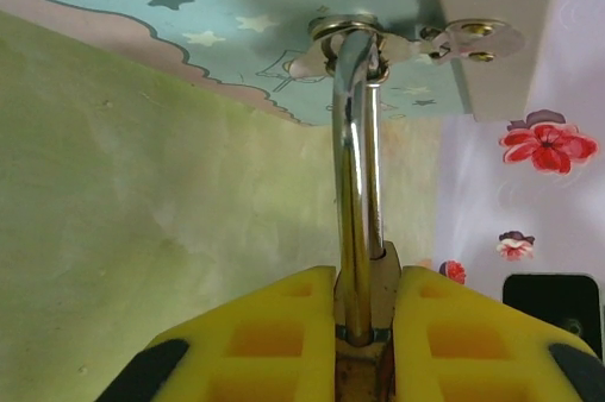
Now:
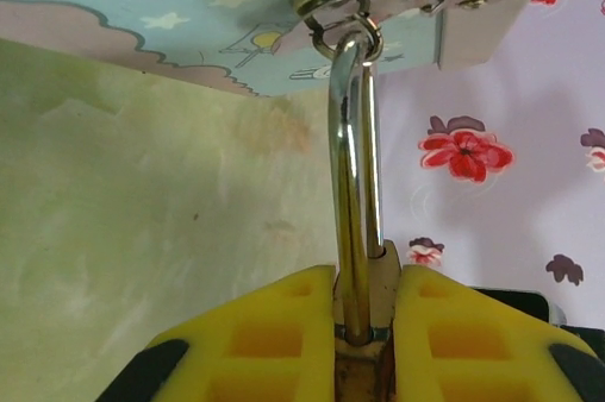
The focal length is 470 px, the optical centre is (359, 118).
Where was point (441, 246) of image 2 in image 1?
[531, 239]
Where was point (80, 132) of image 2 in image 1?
[269, 128]
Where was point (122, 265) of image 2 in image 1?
[295, 235]
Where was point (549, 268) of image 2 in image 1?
out of view
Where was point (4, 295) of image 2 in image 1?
[239, 246]
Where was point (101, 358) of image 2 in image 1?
hidden
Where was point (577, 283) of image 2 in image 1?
out of view
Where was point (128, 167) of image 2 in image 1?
[295, 156]
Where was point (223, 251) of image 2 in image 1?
hidden
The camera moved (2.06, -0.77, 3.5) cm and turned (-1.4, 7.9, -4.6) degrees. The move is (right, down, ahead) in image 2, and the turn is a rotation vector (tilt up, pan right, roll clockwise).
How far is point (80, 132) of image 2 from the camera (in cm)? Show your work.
In image 1: (269, 128)
Lens distortion: small
Corrected for the turn = (269, 128) rotated by (1.4, -7.9, 4.6) degrees = (200, 106)
Shift in x = 200 - 80 = 120 px
Pixels from centre = 200 - 359 = -159 px
Depth = (focal length × move right - pixels from centre × move ahead) / shift = (470 × 2.06 - (-159) × 3.5) / 120 = (968.2 - (-556.5)) / 120 = 1524.7 / 120 = 12.7 cm
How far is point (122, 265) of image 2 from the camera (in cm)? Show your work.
In image 1: (295, 235)
Lens distortion: small
Corrected for the turn = (295, 235) rotated by (1.4, -7.9, 4.6) degrees = (219, 218)
Shift in x = 219 - 122 = 97 px
Pixels from centre = 219 - 359 = -140 px
Depth = (focal length × move right - pixels from centre × move ahead) / shift = (470 × 2.06 - (-140) × 3.5) / 97 = (968.2 - (-490)) / 97 = 1458.2 / 97 = 15.0 cm
